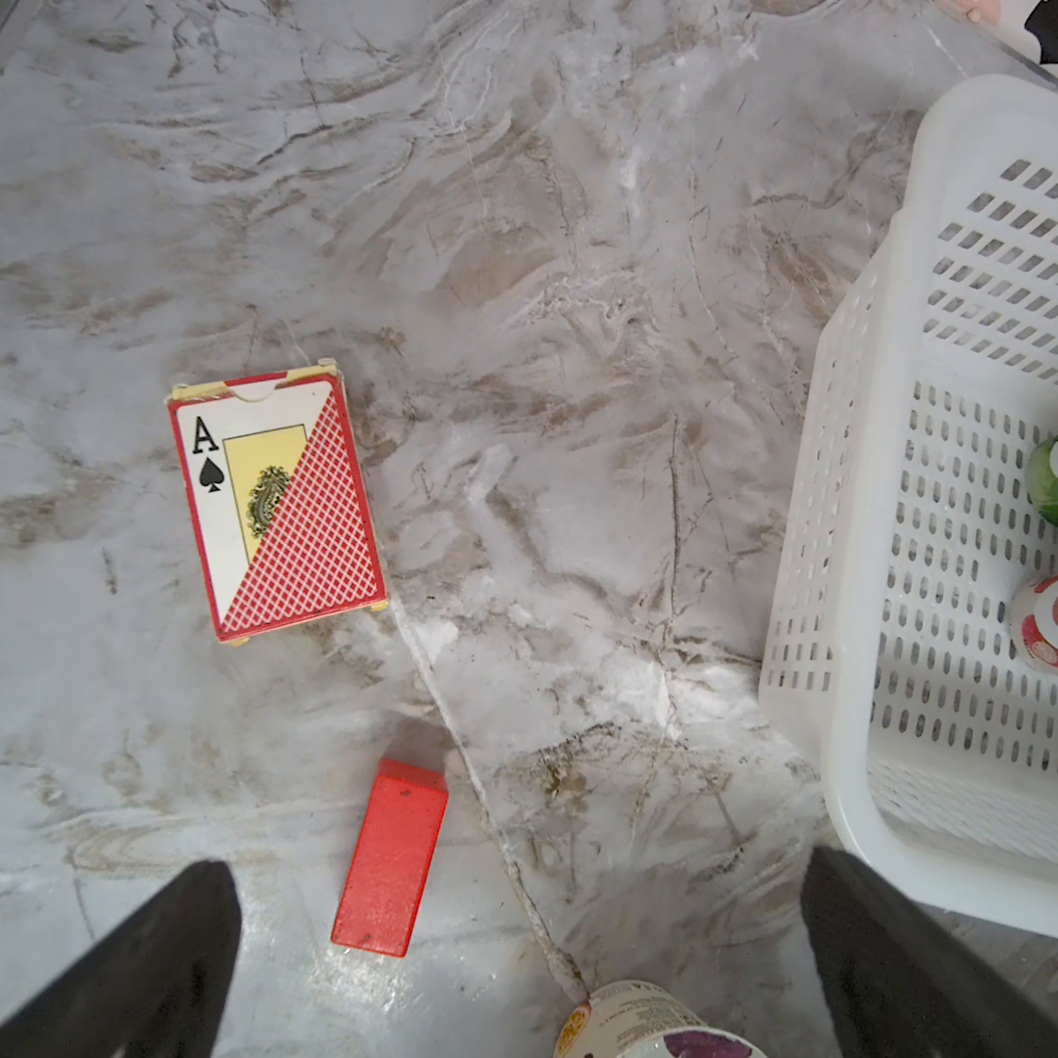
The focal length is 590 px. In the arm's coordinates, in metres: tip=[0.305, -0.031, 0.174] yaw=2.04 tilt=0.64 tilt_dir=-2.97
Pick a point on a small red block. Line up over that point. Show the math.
Small red block: at (411, 795)
Going straight down, the gripper lands at: (444, 731)
Error right in the image ≈ -0.014 m
Error up in the image ≈ -0.016 m
Image right, in the arm's axes = (cos(yaw), sin(yaw)) = (cos(2.04), sin(2.04)) = (-0.452, 0.892)
Image up, in the arm's axes = (-sin(yaw), cos(yaw)) = (-0.892, -0.452)
Move = error right × image right + error up × image up = -0.014 × (-0.452, 0.892) + (-0.016) × (-0.892, -0.452) = (0.021, -0.005) m
Target = tip + move = (0.305, -0.031) + (0.021, -0.005) = (0.326, -0.036) m
Distance to move = √(0.021² + (-0.005)²) = 0.022 m
Lined up before the move (within 0.02 m)? 0.022 ≥ 0.02, so no
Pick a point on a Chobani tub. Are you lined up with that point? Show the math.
Chobani tub: at (629, 1023)
Going straight down, the gripper lands at: (444, 731)
Error right in the image ≈ 0.067 m
Error up in the image ≈ -0.096 m
Image right, in the arm's axes = (cos(yaw), sin(yaw)) = (cos(2.04), sin(2.04)) = (-0.452, 0.892)
Image up, in the arm's axes = (-sin(yaw), cos(yaw)) = (-0.892, -0.452)
Move = error right × image right + error up × image up = 0.067 × (-0.452, 0.892) + (-0.096) × (-0.892, -0.452) = (0.055, 0.103) m
Target = tip + move = (0.305, -0.031) + (0.055, 0.103) = (0.360, 0.072) m
Distance to move = √(0.055² + 0.103²) = 0.117 m
Lined up (within 0.02 m)? 0.117 ≥ 0.02, so no
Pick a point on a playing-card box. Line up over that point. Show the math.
Playing-card box: at (281, 519)
Going straight down, the gripper lands at: (444, 731)
Error right in the image ≈ -0.065 m
Error up in the image ≈ 0.079 m
Image right, in the arm's axes = (cos(yaw), sin(yaw)) = (cos(2.04), sin(2.04)) = (-0.452, 0.892)
Image up, in the arm's axes = (-sin(yaw), cos(yaw)) = (-0.892, -0.452)
Move = error right × image right + error up × image up = -0.065 × (-0.452, 0.892) + 0.079 × (-0.892, -0.452) = (-0.041, -0.094) m
Target = tip + move = (0.305, -0.031) + (-0.041, -0.094) = (0.264, -0.125) m
Distance to move = √((-0.041)² + (-0.094)²) = 0.103 m
Lined up before the move (within 0.02 m)? 0.103 ≥ 0.02, so no
